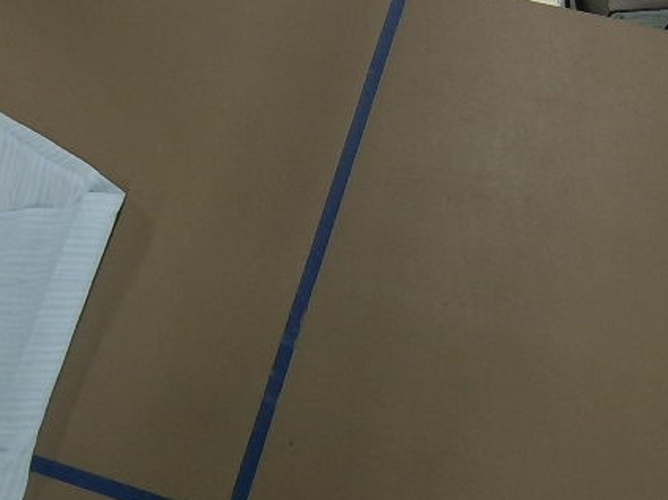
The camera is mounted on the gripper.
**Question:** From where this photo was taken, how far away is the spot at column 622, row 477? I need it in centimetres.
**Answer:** 43.9

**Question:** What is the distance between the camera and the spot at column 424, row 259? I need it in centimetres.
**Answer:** 47.9

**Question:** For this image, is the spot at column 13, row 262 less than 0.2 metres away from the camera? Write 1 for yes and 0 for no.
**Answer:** 0

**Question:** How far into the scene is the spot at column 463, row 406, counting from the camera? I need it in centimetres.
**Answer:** 45.3

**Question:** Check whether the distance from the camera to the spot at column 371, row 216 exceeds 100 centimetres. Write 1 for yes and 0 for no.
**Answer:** 0

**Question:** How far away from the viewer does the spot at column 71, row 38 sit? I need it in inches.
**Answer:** 21.0

